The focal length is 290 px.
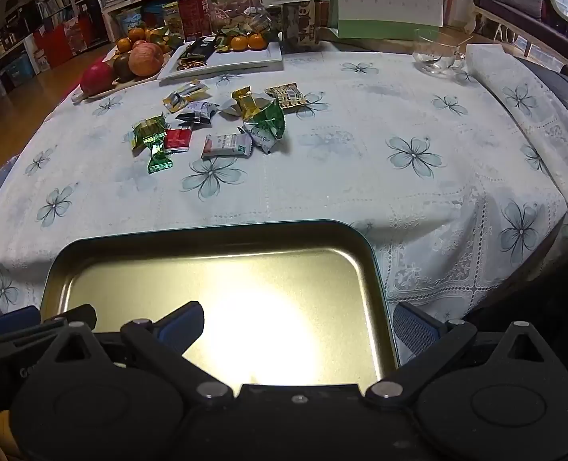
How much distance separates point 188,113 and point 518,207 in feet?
1.47

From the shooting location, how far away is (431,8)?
0.47 meters

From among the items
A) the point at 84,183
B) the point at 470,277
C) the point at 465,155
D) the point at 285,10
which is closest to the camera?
the point at 470,277

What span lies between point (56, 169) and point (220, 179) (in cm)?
32.2

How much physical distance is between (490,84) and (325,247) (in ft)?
1.65

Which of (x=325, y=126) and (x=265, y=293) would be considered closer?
(x=265, y=293)

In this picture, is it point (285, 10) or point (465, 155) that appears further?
point (285, 10)

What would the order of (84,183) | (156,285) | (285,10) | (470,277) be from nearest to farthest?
(156,285) → (470,277) → (84,183) → (285,10)

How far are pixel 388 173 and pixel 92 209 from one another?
0.37 m

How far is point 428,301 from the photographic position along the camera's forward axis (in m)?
0.28

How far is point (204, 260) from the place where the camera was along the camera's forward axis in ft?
0.87

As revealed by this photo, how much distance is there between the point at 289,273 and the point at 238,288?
0.05 meters

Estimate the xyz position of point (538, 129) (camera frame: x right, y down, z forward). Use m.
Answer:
(0.423, -0.173, 0.342)

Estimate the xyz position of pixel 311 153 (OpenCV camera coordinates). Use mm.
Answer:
(33, -93, 353)

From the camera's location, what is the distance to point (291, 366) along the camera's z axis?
8.24 inches

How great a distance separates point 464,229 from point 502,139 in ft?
0.77

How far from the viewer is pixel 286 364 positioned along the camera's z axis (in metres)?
0.21

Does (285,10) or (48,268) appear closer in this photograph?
(48,268)

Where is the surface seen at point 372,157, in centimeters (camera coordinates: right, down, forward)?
(10.7, -8.9, 34.3)

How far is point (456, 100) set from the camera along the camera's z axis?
42.9 cm

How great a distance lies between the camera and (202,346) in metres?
0.22

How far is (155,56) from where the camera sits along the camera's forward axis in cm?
51.3

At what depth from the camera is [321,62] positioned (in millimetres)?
516
